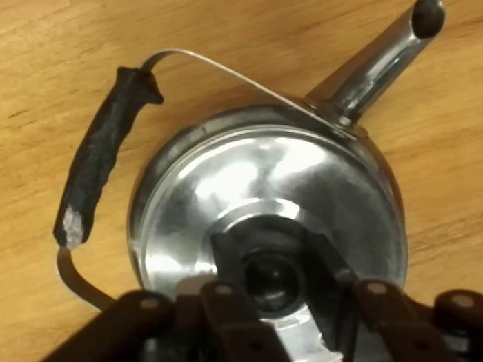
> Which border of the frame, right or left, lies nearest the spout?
Right
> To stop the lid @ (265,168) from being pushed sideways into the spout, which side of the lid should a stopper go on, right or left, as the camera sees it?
Right
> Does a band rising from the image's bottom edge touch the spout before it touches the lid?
No
